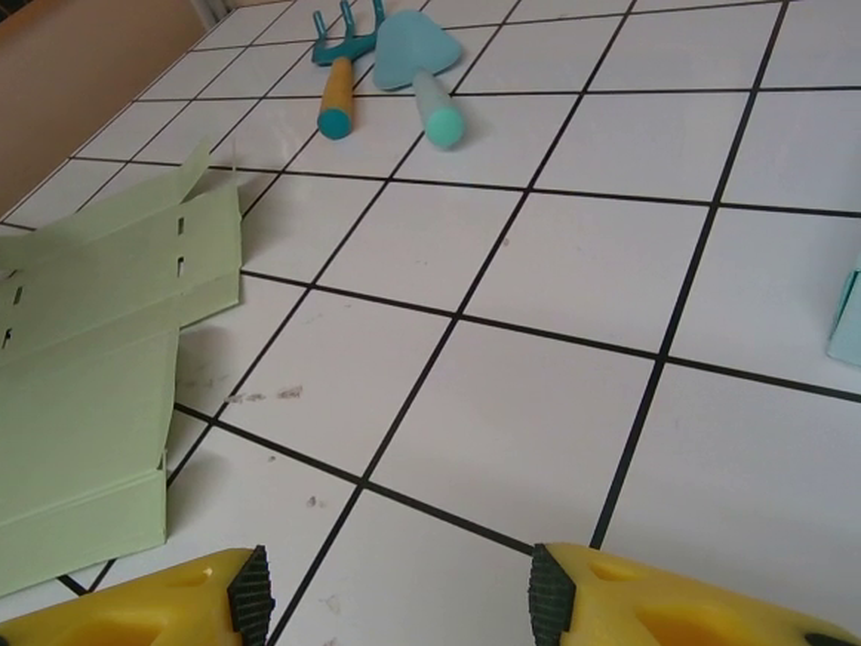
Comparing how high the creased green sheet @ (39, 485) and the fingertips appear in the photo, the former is higher.
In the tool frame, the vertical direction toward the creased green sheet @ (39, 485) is down.
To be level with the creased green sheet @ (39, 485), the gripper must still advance 0.185 m.
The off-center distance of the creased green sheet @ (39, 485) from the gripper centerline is 0.192 m left.
